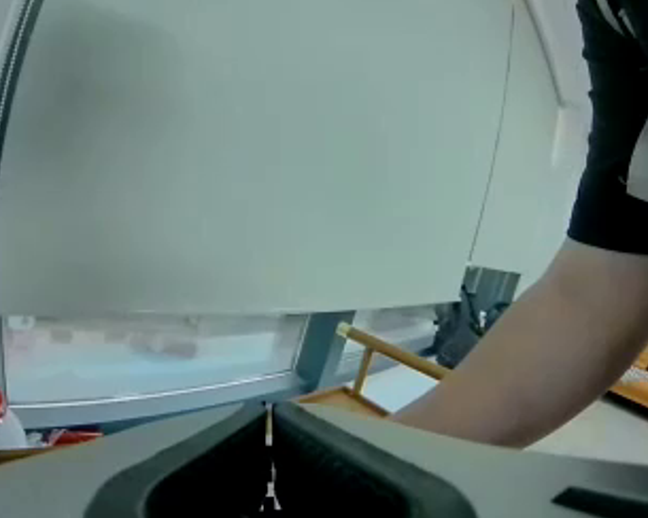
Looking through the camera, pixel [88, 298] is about 43.4 cm away.
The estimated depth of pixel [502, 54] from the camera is 134.0 cm.
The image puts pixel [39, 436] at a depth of 46.6 cm.
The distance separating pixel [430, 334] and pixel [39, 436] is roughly 177.0 cm.
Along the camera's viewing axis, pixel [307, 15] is 57.8 cm out.
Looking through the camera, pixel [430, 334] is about 178.4 cm away.
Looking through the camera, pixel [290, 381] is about 105.2 cm away.
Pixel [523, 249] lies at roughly 235.7 cm from the camera.
